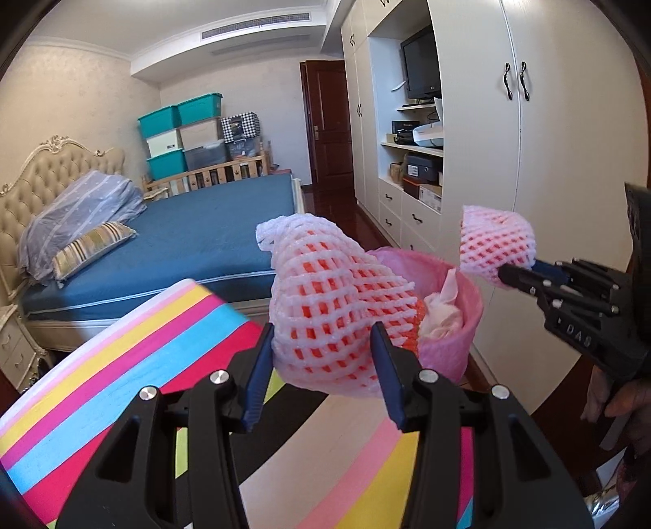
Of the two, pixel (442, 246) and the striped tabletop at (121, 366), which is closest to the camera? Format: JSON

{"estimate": "striped tabletop at (121, 366)"}

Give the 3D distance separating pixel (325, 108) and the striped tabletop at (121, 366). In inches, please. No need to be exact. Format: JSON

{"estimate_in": 151}

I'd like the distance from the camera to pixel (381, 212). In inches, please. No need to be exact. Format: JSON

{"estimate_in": 82}

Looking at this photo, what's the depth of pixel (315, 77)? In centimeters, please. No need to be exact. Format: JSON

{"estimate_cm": 290}

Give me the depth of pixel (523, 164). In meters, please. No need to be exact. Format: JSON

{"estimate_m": 0.52}

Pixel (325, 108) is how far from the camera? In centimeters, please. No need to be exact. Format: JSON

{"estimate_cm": 315}

